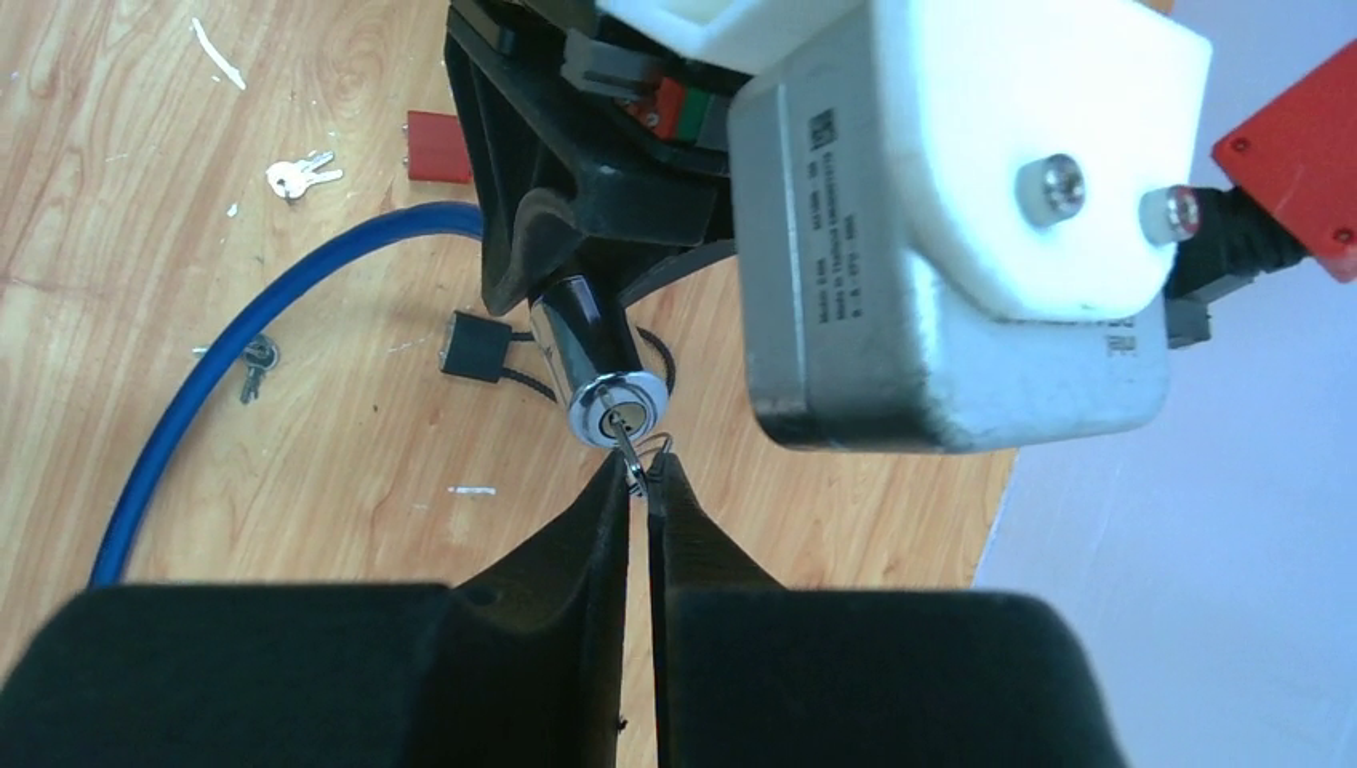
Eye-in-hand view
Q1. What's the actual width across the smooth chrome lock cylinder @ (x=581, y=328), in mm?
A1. 21mm or so.

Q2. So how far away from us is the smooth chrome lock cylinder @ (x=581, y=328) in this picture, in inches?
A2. I'd estimate 6.6in.

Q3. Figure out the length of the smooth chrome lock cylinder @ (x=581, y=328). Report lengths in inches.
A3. 1.8in end to end.

